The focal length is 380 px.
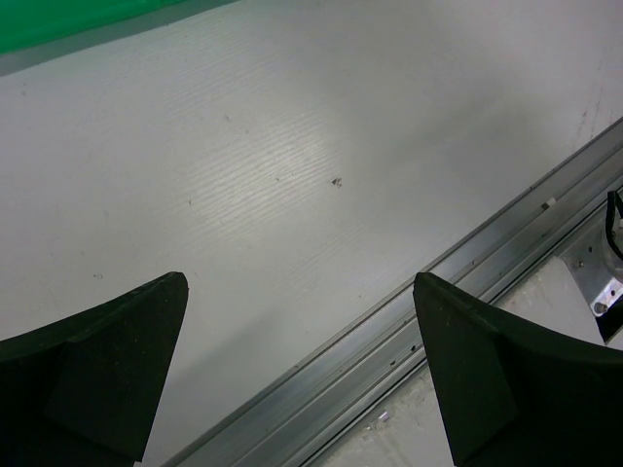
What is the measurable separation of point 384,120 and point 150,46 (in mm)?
211

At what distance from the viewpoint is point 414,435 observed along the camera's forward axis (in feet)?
1.141

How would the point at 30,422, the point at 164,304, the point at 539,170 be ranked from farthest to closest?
the point at 539,170 > the point at 164,304 > the point at 30,422

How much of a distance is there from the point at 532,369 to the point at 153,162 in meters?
0.291

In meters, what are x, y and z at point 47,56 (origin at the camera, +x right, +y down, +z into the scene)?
(-0.195, -0.133, 0.274)

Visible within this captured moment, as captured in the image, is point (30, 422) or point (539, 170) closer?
point (30, 422)

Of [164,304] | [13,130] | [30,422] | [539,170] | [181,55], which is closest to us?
[30,422]

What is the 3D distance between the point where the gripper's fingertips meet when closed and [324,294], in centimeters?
18.8

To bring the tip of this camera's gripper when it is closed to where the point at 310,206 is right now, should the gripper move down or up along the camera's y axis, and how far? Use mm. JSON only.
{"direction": "up", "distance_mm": 44}

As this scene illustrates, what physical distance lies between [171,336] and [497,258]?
36.4 centimetres

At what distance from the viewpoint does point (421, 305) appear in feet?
0.465

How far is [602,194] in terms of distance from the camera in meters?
0.460

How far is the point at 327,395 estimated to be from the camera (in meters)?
0.331

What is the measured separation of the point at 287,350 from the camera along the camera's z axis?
32.0cm

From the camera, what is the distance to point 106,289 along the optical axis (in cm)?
27.7

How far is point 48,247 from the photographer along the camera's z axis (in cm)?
26.7

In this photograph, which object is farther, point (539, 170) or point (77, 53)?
point (539, 170)

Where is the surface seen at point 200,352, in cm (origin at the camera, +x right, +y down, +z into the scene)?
(-8.9, 8.9, 29.6)

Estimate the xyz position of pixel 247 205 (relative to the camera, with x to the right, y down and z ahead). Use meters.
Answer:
(-0.055, -0.027, 0.316)

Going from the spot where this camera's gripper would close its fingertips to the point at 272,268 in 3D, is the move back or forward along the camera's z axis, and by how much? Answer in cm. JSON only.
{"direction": "forward", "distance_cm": 17.0}

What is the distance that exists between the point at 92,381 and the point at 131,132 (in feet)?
0.818

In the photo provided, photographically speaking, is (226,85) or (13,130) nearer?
(13,130)

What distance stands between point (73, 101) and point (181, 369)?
0.216m

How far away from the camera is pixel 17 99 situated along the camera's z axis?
266mm

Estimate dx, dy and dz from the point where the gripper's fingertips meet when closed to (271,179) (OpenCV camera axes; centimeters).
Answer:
(-3.1, -6.7, 17.5)

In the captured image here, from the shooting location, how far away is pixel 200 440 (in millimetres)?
293

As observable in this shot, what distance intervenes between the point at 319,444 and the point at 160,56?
0.348m
